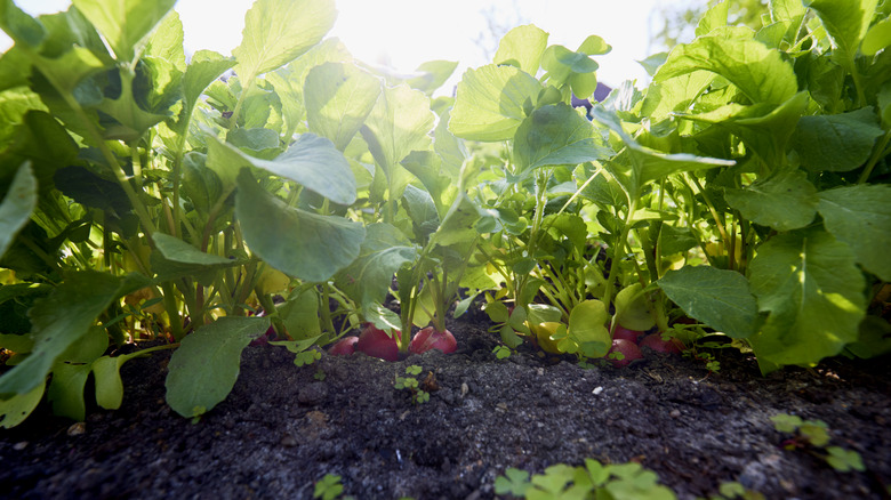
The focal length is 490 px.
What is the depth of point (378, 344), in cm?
34.4
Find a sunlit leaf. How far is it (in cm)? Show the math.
Position in the image: (805, 297)
Endpoints: (801, 363), (811, 230)
Size in the image = √((811 − 801)² + (363 − 230)²) = 133 px
True size ≈ 6.6 cm
Distance = focal length × true size / size in the image = 490 × 6.6 / 133 = 24.3 cm
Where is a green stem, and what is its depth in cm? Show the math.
Position in the image: (619, 252)
Endpoints: (607, 308), (634, 198)
Size in the image = √((634 − 607)² + (308 − 198)²) = 113 px
True size ≈ 7.4 cm
Distance = focal length × true size / size in the image = 490 × 7.4 / 113 = 32.1 cm
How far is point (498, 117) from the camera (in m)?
0.33
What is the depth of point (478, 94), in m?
0.32
